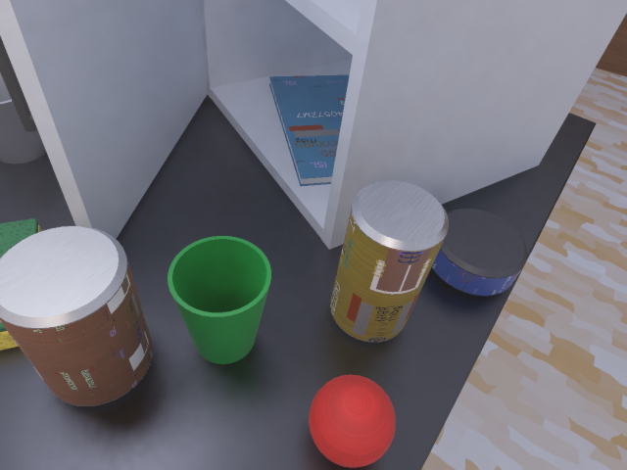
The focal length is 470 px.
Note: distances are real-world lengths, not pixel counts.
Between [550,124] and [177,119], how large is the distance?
0.410 m

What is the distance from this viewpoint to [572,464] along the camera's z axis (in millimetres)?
1258

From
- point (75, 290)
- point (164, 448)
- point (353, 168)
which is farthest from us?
point (353, 168)

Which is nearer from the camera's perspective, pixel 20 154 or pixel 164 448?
pixel 164 448

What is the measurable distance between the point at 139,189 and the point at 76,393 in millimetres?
210

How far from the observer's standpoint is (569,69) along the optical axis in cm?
45.2

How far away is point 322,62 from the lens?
65.5cm

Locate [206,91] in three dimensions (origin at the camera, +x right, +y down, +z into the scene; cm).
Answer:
(-13.6, -18.2, 59.2)

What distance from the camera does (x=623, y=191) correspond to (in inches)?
82.77

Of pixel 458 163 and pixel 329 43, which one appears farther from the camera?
pixel 329 43

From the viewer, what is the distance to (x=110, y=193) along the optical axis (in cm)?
39.6

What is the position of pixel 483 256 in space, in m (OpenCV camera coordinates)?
(0.149, 0.019, 0.410)

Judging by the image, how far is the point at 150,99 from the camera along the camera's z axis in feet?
1.437

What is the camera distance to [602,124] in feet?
8.135

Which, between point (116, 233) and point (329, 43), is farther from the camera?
point (329, 43)

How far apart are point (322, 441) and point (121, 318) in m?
0.143

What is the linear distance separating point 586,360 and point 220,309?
1.489 metres

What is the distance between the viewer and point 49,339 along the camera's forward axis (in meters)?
0.254

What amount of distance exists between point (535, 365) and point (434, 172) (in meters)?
1.244

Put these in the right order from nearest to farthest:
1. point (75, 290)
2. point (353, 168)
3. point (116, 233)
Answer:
point (75, 290), point (353, 168), point (116, 233)

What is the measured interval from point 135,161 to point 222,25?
0.702 ft

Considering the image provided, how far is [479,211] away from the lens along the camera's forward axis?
0.449m

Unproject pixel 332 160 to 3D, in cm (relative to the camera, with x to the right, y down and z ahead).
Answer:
(2.0, -8.0, 49.7)
